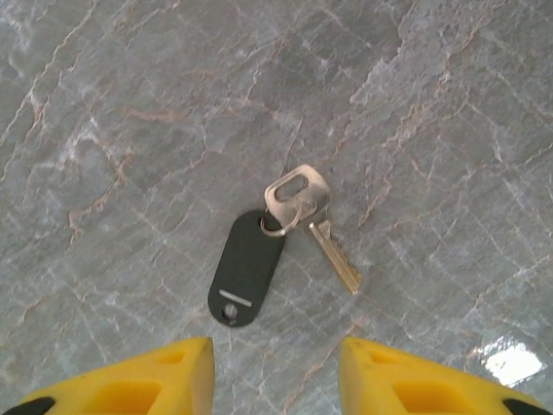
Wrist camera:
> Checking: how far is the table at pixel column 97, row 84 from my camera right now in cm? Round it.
17 cm
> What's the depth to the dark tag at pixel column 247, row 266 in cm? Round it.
16 cm
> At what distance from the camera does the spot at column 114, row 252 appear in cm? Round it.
17 cm
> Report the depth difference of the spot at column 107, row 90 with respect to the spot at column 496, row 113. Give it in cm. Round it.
2 cm
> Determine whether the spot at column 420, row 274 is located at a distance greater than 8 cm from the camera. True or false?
true
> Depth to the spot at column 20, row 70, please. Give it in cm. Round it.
18 cm
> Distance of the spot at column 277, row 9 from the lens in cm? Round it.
16 cm
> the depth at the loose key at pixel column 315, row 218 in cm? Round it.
16 cm
